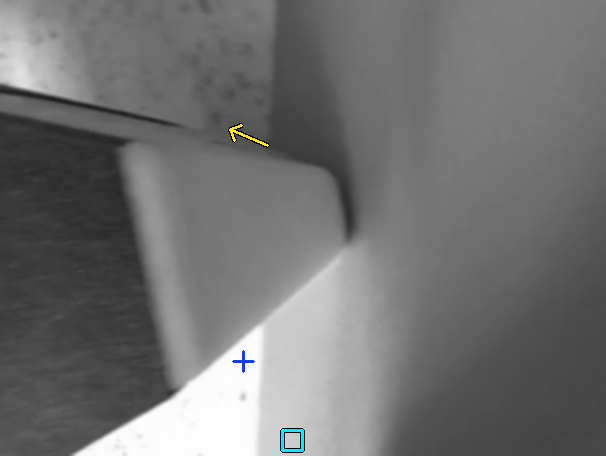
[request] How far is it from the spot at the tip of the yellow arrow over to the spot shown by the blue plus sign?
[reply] It's about 5.4 centimetres.
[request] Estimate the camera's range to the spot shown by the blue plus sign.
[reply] The camera is 16.3 centimetres from the spot shown by the blue plus sign.
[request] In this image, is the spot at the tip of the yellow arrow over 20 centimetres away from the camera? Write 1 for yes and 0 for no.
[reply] 0
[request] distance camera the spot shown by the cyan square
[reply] Close to 15.4 centimetres.
